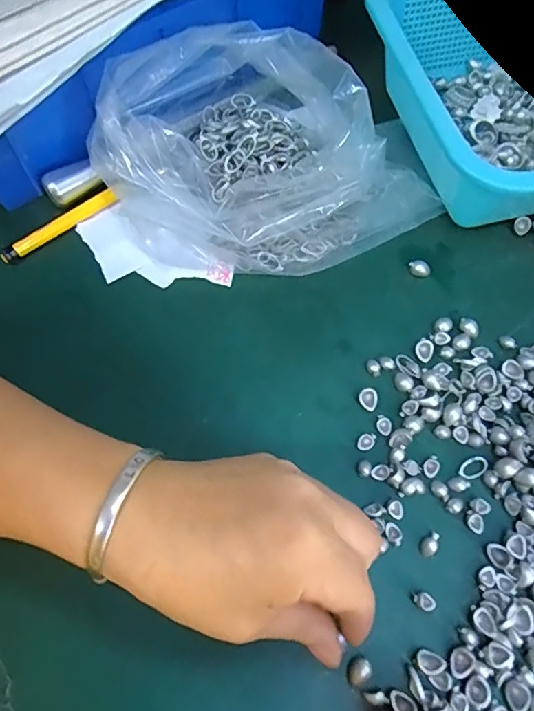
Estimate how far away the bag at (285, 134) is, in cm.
30.3
